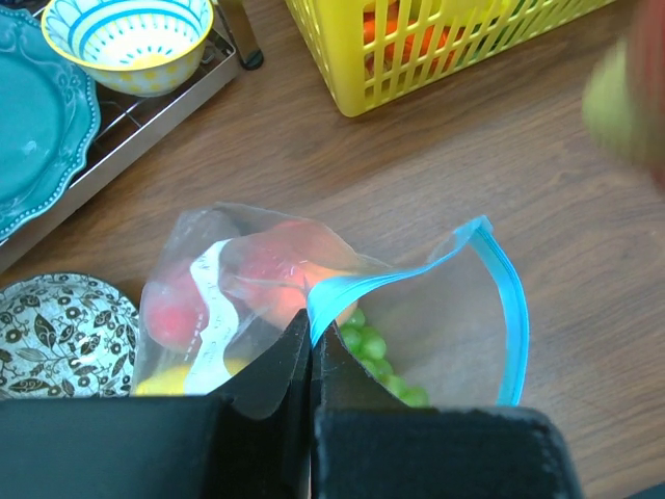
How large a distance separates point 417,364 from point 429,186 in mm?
154

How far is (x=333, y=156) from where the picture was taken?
367 mm

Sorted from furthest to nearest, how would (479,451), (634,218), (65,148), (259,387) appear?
(634,218)
(65,148)
(259,387)
(479,451)

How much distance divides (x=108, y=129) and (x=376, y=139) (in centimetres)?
23.5

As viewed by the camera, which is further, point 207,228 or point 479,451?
point 207,228

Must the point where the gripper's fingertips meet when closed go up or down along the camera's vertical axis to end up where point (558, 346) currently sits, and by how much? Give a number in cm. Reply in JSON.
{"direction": "down", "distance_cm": 5.3}

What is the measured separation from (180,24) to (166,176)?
0.13 metres

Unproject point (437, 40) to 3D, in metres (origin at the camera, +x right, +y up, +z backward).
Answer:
(0.070, 0.151, -0.285)

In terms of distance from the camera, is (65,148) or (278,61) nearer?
(65,148)

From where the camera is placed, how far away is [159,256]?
357 millimetres

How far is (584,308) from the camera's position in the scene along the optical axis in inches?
13.28

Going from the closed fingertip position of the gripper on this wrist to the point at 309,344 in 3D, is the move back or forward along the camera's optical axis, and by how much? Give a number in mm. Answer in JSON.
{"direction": "back", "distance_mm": 33}

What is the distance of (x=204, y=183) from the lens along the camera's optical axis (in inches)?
14.48

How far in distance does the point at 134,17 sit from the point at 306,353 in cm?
36.8

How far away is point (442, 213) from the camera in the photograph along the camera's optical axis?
1.164ft

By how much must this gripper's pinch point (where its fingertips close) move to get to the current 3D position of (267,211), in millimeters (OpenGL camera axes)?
(-55, 61, -212)

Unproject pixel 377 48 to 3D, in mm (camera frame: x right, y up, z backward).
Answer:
(25, 132, -261)

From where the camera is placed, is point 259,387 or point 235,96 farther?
point 235,96

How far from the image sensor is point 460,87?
1.221 feet

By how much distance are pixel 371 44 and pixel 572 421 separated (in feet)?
1.06

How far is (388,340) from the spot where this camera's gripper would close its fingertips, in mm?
204

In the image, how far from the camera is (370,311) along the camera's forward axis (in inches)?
13.54

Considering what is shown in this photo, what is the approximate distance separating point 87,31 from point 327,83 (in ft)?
0.65

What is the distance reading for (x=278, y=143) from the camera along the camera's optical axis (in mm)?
371

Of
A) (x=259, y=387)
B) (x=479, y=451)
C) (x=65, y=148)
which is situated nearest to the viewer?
(x=479, y=451)

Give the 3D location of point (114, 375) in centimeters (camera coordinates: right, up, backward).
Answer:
(-18.5, -10.1, -33.1)

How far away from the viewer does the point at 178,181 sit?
369 mm
